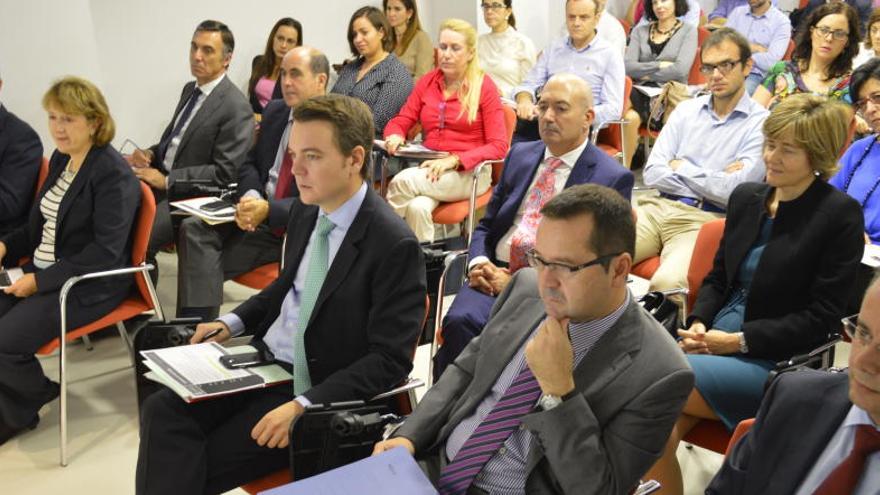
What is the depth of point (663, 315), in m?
2.527
